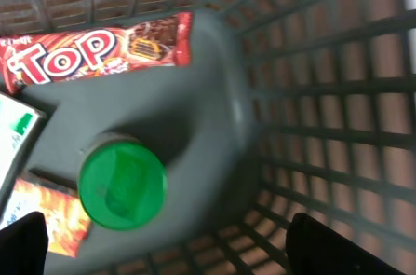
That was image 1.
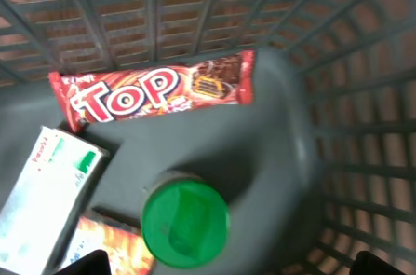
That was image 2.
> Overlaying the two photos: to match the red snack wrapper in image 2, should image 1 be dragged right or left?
Right.
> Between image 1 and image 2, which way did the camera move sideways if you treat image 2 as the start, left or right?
Right.
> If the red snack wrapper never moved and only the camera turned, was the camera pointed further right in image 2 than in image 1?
No.
